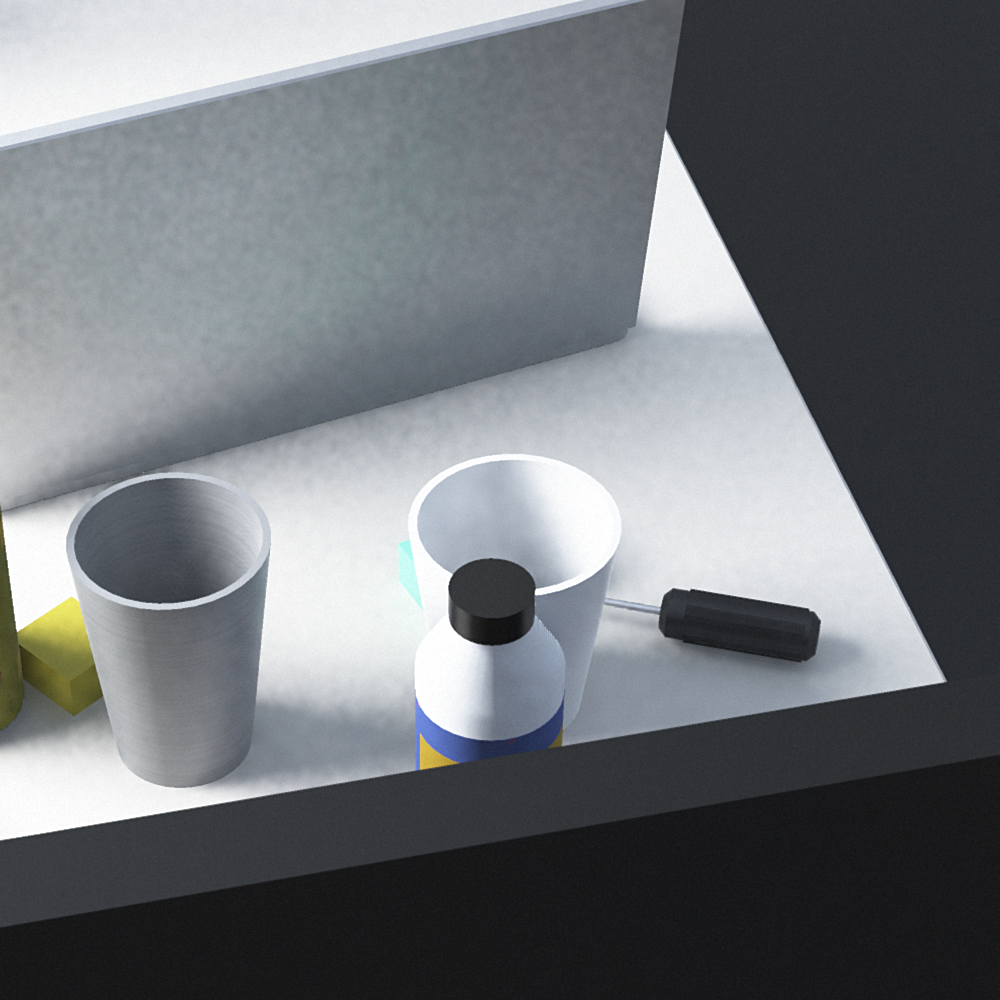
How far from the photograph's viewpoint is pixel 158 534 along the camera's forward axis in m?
1.065

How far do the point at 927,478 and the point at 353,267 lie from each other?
1410 mm

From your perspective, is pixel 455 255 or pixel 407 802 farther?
pixel 455 255

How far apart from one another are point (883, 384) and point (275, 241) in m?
1.530

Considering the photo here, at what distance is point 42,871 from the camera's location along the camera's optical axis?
1.655ft

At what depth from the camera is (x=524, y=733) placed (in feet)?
3.283

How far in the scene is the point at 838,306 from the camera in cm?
269.3

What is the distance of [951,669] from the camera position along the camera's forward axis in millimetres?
2333

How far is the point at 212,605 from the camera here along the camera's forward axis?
100.5 cm

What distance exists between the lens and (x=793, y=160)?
9.419 ft

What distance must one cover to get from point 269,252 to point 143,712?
204 mm

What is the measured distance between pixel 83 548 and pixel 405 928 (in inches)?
21.14

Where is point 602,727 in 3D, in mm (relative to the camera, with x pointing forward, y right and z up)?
(1101, 39, -87)

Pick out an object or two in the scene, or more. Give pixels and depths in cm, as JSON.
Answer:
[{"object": "block", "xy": [60, 657], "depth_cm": 109.8}, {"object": "screwdriver", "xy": [734, 623], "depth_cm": 111.9}]

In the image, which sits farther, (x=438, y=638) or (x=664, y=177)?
(x=664, y=177)

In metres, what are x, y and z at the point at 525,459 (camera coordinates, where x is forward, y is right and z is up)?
(1.082, 0.010, 0.015)

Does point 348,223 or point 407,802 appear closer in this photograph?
point 407,802

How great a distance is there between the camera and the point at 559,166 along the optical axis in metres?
1.178
